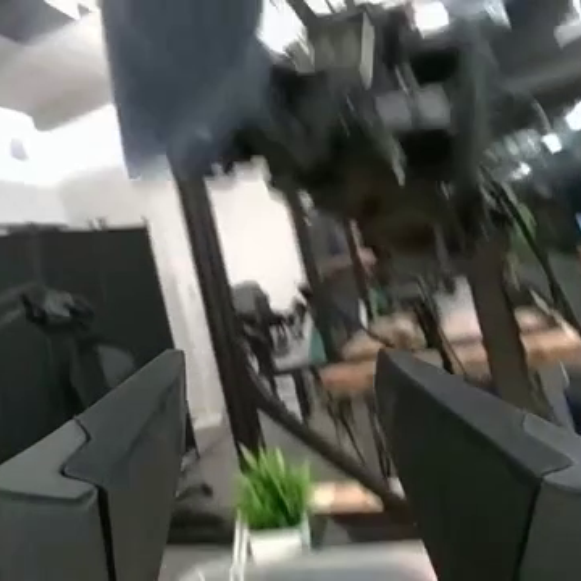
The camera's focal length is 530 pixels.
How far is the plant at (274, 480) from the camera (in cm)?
65.4
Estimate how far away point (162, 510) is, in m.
0.084
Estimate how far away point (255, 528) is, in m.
0.670
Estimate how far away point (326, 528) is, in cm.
64.1
